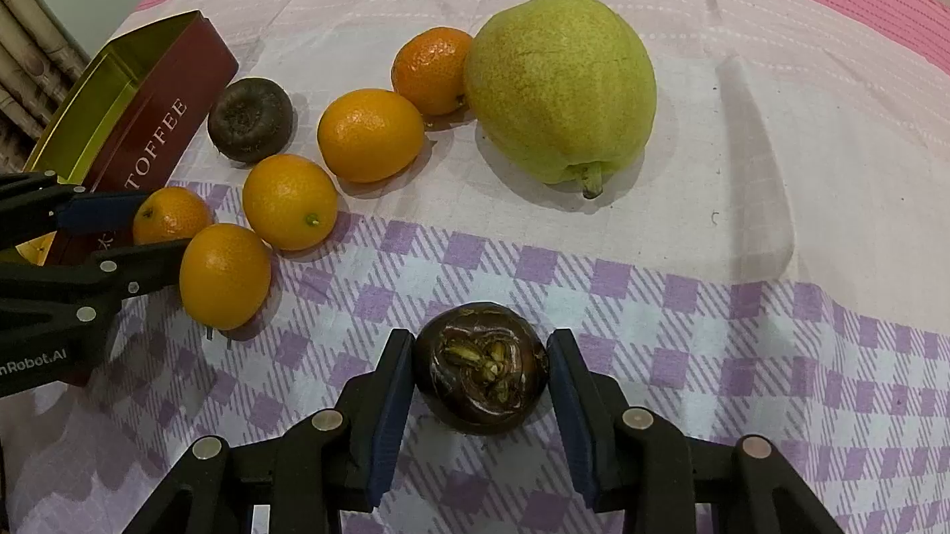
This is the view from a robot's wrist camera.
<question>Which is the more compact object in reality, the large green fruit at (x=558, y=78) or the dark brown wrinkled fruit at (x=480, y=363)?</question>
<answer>The dark brown wrinkled fruit</answer>
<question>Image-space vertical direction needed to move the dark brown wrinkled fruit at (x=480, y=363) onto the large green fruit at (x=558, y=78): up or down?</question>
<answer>Up</answer>
